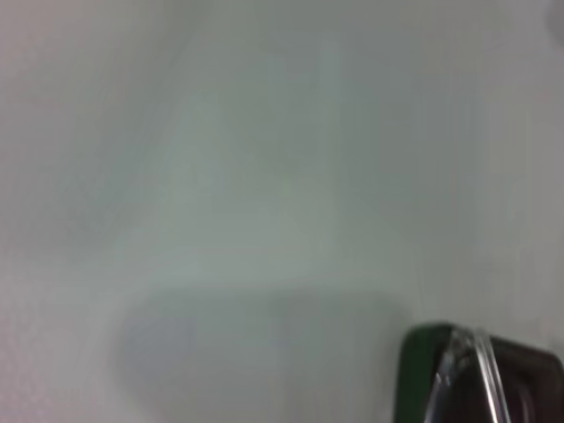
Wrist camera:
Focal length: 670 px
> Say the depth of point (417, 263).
25.6 cm.
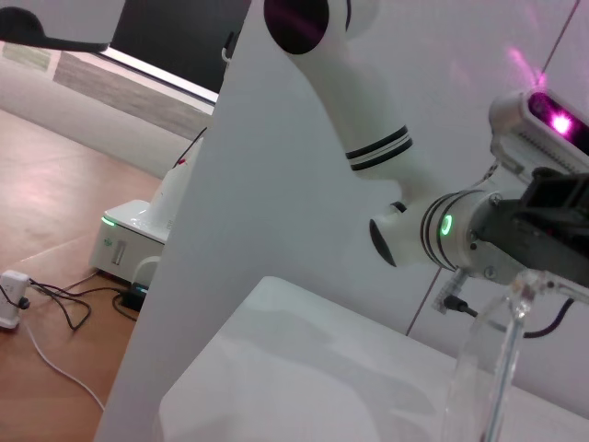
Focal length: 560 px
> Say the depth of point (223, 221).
83.3 cm.
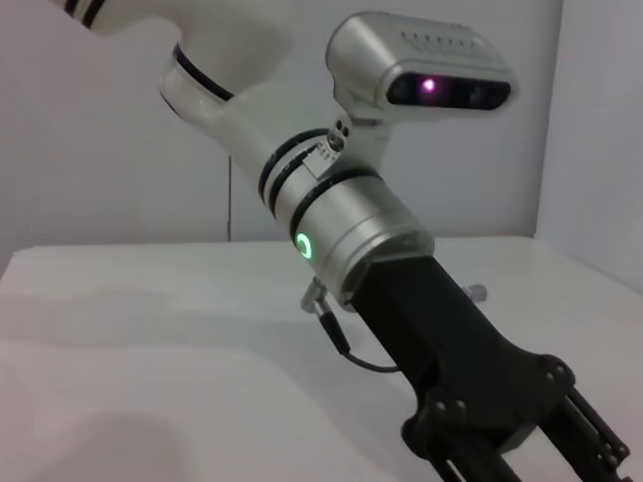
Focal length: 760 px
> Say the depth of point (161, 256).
79.8 cm.
